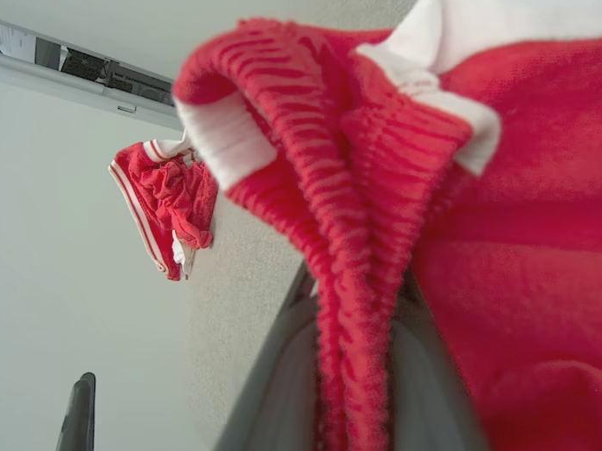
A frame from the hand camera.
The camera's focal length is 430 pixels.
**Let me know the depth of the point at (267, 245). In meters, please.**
0.370 meters.

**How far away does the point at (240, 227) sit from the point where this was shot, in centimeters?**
43.5 centimeters.

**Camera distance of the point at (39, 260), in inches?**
About 34.5 inches.

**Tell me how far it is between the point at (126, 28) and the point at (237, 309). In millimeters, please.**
My estimate is 886 millimeters.

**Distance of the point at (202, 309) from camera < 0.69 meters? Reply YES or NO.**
YES

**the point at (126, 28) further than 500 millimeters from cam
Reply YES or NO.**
YES

